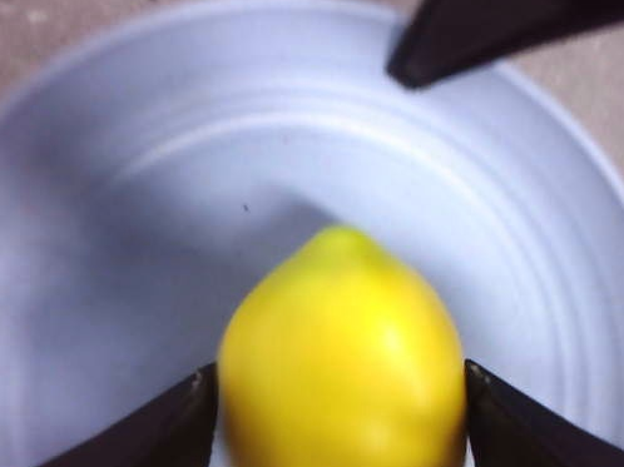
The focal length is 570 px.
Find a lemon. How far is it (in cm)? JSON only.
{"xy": [343, 372], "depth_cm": 10.3}
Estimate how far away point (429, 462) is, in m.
0.107
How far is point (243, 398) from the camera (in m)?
0.113
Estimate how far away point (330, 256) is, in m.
0.118
